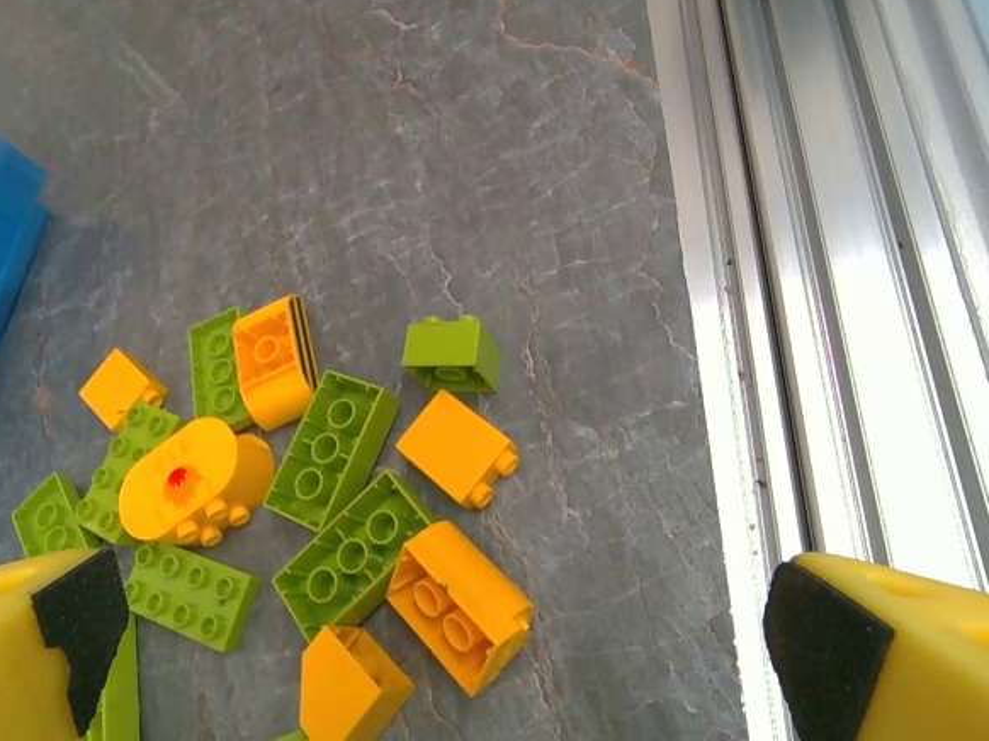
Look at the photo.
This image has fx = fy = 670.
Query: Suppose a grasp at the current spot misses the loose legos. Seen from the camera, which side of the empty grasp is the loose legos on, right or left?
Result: Left.
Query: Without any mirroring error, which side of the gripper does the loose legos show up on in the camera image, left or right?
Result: Left.
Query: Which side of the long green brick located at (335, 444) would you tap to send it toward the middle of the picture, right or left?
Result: Left.
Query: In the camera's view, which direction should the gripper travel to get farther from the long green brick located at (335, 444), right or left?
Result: Right.
